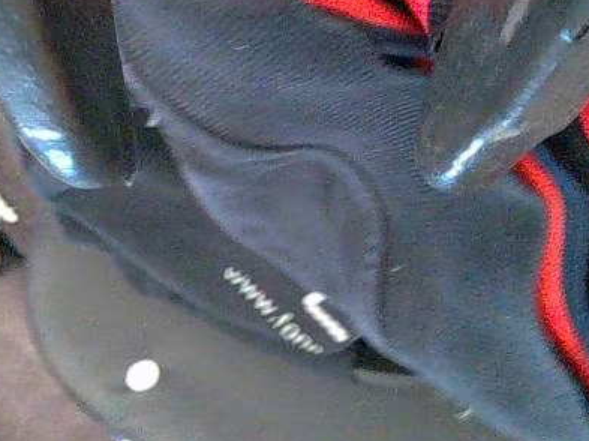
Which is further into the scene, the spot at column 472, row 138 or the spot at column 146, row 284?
spot at column 146, row 284
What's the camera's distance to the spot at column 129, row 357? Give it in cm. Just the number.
42.9
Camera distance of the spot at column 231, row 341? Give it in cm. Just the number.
42.1
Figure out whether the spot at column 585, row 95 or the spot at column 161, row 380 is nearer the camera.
spot at column 585, row 95
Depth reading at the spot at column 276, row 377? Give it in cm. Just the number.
41.2
